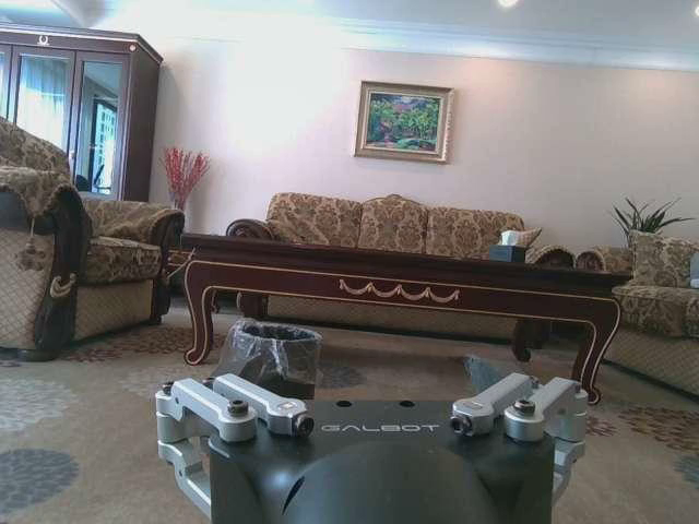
Distance from the surface at (196, 128) to the surface at (542, 124)? Tell me briefly. About 2.96 meters apart.
How far does the surface at (196, 128) lie from the point of view of this shot? Tell me briefly. About 3.71 meters from the camera.
Give me the depth of the surface at (281, 193). Tell me briefly. Maybe 3.43 meters.
depth check: the surface at (297, 311) vs the surface at (333, 146), which is farther
Answer in a sentence. That would be the surface at (333, 146).
Which is nearer to the camera, would you say: the surface at (40, 218) or the surface at (542, 124)? Tell me briefly. Should be the surface at (40, 218).
Range to the surface at (354, 104)? Answer in a sentence. It's 3.65 meters away.
What distance separates the surface at (297, 311) from the surface at (333, 146)? Answer in a sentence. That's roughly 1.60 meters.
Give the 3D distance separating the surface at (281, 193) and the surface at (354, 104). Answer in a sentence. It's about 1.02 meters.
